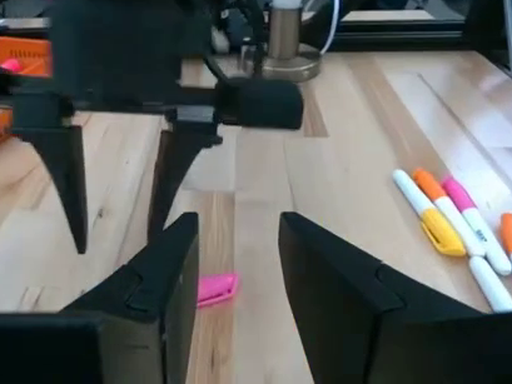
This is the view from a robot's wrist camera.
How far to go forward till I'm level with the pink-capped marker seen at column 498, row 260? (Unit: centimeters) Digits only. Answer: 11.6
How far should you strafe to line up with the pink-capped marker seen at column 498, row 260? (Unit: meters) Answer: 0.170 to the right
